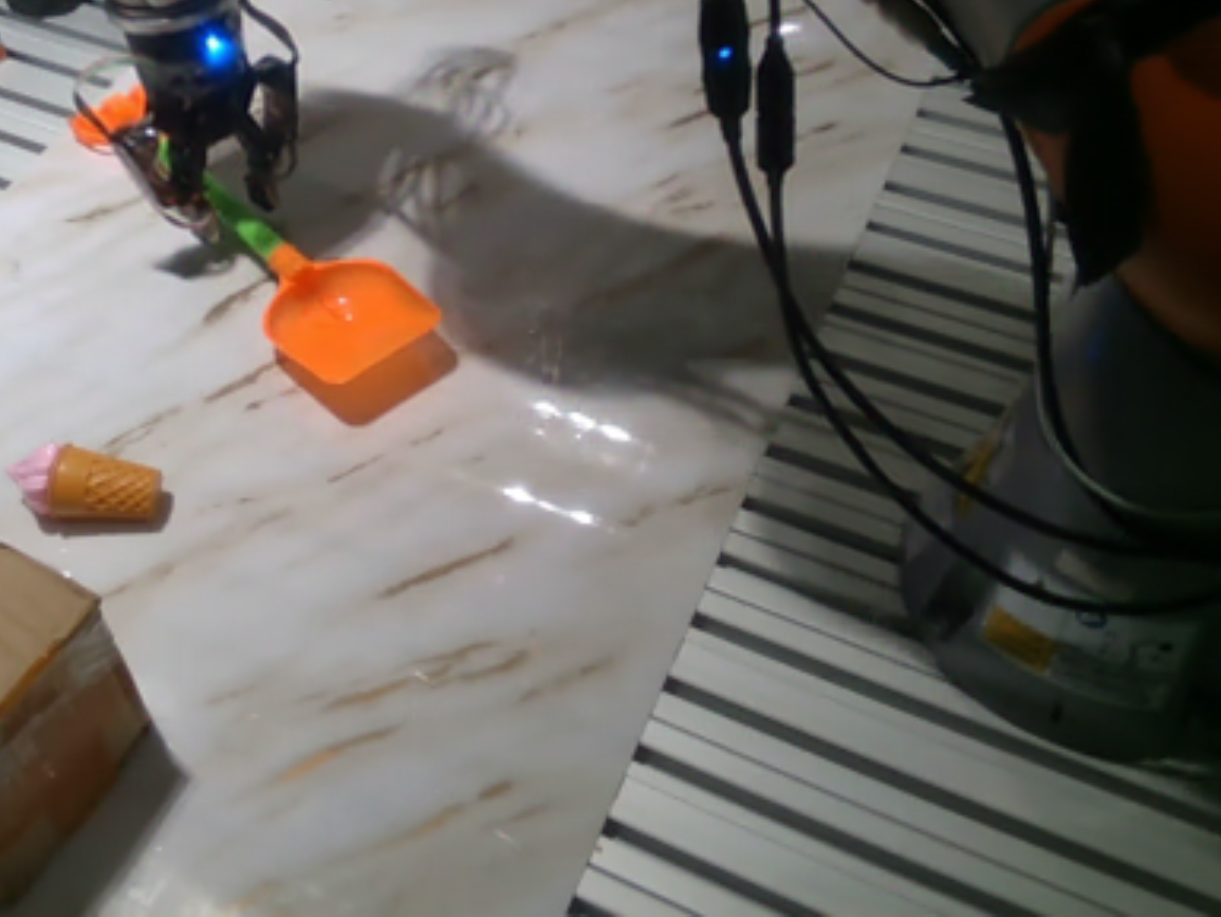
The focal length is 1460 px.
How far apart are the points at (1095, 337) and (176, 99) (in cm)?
58.3
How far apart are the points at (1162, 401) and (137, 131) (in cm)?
63.3
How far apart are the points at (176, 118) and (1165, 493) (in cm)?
63.4
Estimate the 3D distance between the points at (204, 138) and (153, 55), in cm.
7.3
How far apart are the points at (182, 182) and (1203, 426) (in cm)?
65.2
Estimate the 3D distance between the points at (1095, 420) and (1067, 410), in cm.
1.5
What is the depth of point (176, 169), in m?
1.007
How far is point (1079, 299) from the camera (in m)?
0.693
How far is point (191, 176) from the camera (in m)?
0.993
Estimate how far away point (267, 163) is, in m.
1.030
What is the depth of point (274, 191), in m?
1.046
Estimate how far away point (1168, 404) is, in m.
0.652
